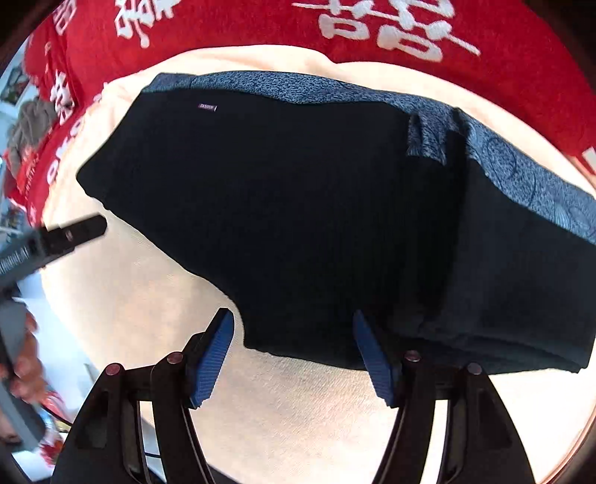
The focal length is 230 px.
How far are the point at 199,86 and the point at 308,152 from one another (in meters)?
0.17

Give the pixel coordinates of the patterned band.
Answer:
(502, 164)

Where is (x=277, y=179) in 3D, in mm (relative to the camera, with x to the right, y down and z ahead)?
(-11, -53, 160)

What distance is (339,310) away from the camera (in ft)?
0.46

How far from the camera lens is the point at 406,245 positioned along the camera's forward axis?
0.13 meters

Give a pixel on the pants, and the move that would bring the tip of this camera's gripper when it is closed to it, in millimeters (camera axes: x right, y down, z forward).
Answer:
[298,208], offset (3, -67, 24)

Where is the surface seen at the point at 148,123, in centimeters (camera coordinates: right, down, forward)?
(-16.9, -15.1, 19.8)

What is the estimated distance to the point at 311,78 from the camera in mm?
169

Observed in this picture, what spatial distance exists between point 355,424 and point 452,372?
13.1cm

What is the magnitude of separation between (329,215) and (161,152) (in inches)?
6.96

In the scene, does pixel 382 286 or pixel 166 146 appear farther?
pixel 166 146

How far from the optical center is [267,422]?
157mm

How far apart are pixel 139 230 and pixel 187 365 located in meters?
0.18

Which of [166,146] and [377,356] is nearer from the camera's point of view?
[377,356]

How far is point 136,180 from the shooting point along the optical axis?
191 millimetres

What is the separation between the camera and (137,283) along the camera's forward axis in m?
0.19

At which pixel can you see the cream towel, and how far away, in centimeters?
(298, 409), 15.6 centimeters

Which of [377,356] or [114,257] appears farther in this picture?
[114,257]

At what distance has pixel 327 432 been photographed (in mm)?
151

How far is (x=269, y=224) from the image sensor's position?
15.7 centimetres
